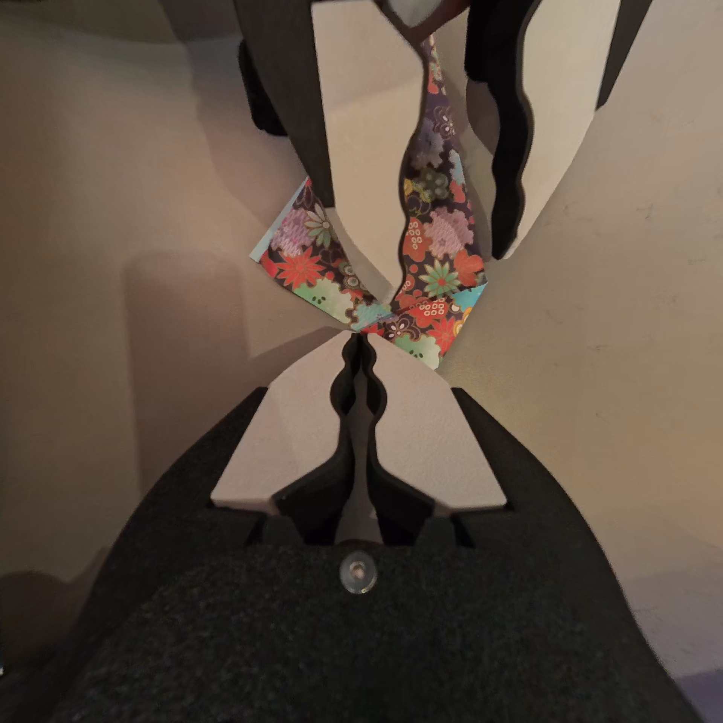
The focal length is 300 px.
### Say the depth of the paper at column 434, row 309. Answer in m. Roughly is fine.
0.15

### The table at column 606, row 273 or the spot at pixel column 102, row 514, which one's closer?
spot at pixel column 102, row 514

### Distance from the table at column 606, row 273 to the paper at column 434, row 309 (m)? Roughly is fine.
0.09

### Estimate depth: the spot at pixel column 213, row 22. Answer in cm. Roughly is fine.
14

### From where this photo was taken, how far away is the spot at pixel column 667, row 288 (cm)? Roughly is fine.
16

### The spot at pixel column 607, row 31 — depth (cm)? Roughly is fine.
8

